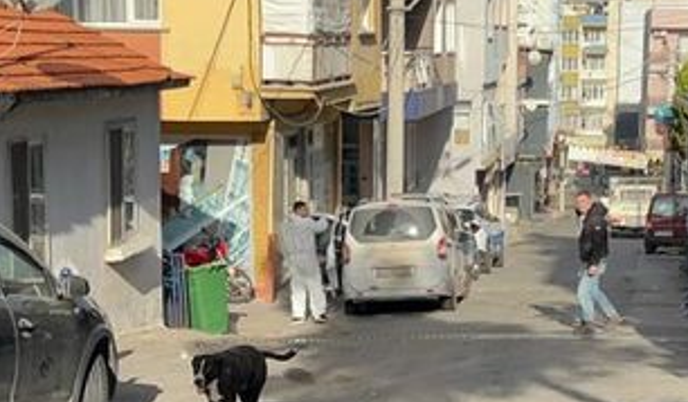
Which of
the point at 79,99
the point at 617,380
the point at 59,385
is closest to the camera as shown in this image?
the point at 59,385

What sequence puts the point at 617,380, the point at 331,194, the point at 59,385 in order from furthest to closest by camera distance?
the point at 331,194 → the point at 617,380 → the point at 59,385

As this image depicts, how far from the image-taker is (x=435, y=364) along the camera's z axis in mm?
14250

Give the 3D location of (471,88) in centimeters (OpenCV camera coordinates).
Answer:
(446, -395, 5135)

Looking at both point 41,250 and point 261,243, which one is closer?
point 41,250

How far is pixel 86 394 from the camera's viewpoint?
9.93 meters

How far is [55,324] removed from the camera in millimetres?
9454

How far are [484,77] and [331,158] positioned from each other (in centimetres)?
2082

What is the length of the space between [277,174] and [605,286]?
24.2ft

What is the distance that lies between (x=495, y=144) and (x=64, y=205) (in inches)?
1651

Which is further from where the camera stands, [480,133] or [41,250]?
[480,133]

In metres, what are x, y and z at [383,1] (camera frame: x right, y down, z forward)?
(0.93, -4.67, 34.38)

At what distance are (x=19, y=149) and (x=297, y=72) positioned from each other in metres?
10.3

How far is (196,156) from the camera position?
2613 centimetres

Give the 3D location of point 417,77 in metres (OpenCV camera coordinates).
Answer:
(1.88, -3.17, 37.67)

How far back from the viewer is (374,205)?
21.7 metres

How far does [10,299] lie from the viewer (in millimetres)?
8901

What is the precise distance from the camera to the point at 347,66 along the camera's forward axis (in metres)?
28.1

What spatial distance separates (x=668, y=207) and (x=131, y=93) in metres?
31.6

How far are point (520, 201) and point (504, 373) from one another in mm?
60526

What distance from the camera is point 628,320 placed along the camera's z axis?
1992 cm

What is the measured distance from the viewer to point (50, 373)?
9.31 meters

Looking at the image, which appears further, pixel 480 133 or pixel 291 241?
pixel 480 133
